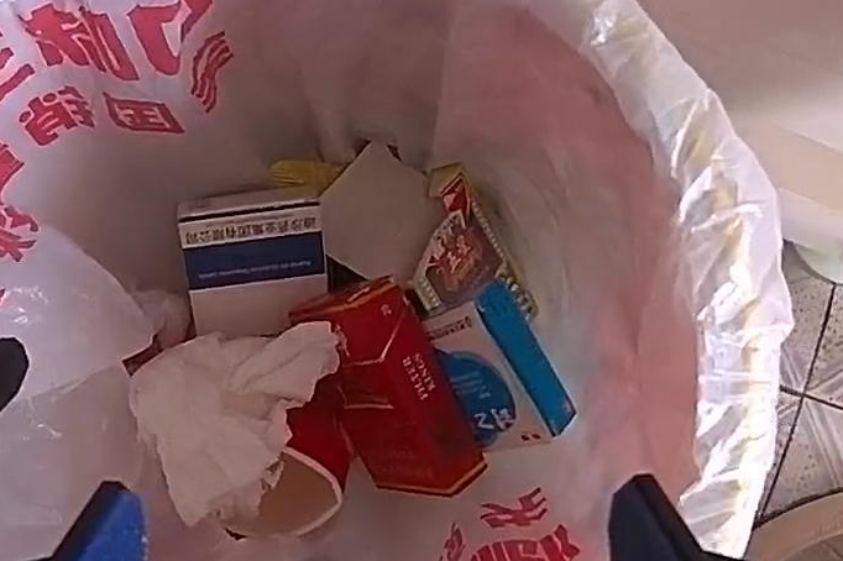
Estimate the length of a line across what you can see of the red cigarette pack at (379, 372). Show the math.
True size ~ 8.8 cm
Opposite edges: (339, 292), (441, 495)
Size in pixels = sqrt((441 - 339)**2 + (495 - 292)**2) = 227 px
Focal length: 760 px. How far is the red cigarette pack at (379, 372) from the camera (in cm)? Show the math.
Depth = focal length * true size / size in pixels = 760 * 8.8 / 227 = 29.5 cm
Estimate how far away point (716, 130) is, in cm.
13.2
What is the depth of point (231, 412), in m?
0.270
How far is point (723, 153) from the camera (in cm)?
13.2
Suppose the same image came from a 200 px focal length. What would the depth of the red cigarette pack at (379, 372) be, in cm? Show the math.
Depth = focal length * true size / size in pixels = 200 * 8.8 / 227 = 7.8 cm
